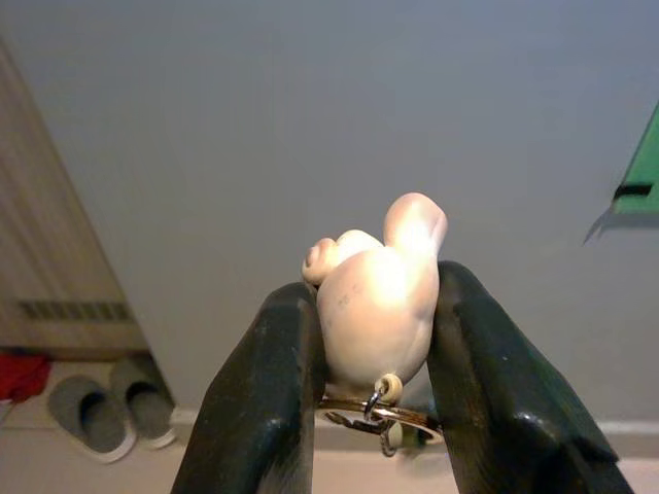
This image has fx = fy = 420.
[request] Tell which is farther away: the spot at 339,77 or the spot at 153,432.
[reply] The spot at 153,432
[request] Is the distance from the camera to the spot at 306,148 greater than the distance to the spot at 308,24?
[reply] Yep
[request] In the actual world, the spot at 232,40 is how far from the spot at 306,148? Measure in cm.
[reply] Roughly 12.9 cm
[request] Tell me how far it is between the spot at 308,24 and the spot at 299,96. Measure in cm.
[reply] Roughly 6.8 cm
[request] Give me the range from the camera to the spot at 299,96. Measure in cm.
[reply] Roughly 43.1 cm
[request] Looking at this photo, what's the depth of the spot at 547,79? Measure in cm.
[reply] Roughly 40.8 cm
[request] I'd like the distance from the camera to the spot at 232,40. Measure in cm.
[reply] Roughly 40.4 cm
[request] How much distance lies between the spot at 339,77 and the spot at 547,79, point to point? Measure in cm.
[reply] Roughly 20.4 cm
